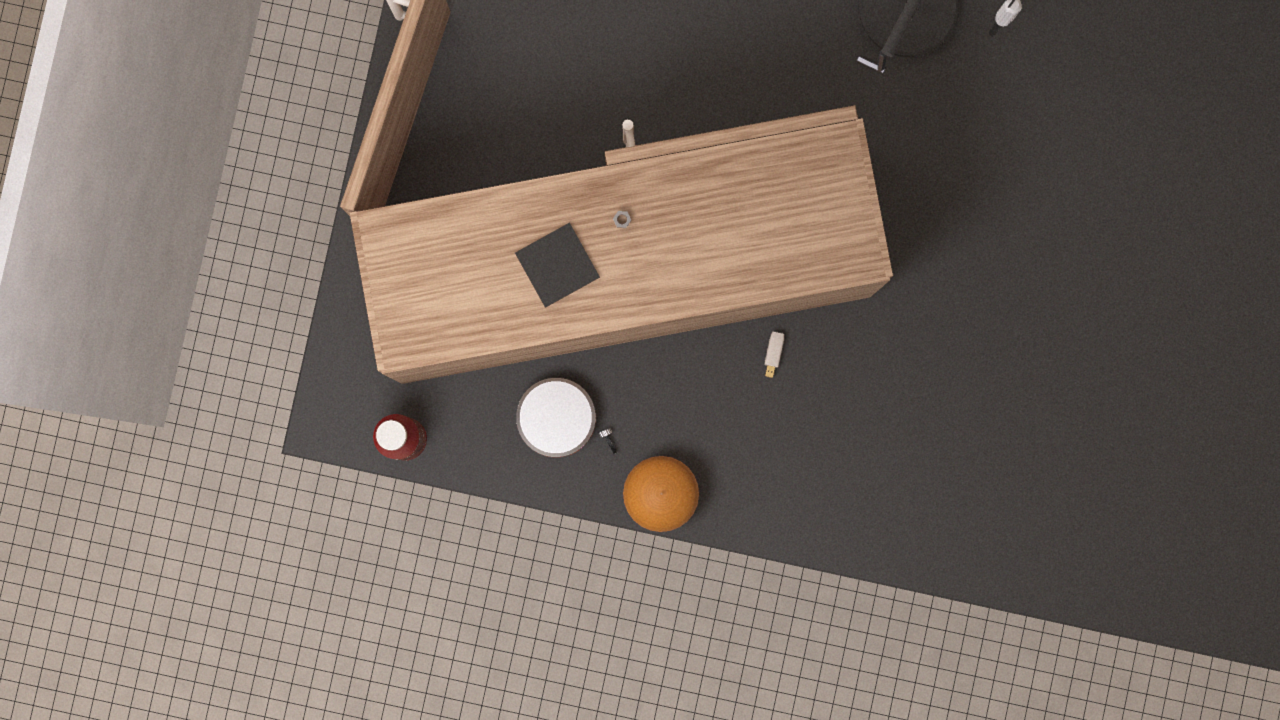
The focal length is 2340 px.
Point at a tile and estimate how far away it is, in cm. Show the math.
Pixel: (557, 265)
Edge pixels: (542, 237), (572, 292)
Apparent size = √((572 - 542)² + (292 - 237)²) = 63 px
True size ≈ 6.3 cm
Depth = focal length · true size / apparent size = 2340 · 6.3 / 63 = 234.0 cm
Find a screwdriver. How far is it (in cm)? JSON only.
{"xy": [1005, 15], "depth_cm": 237.9}
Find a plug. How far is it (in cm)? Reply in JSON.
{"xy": [773, 353], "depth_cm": 252.9}
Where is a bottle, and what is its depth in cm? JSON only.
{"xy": [399, 437], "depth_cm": 238.7}
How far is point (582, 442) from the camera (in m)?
2.501
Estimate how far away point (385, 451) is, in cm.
241.7
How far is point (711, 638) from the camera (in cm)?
333.5
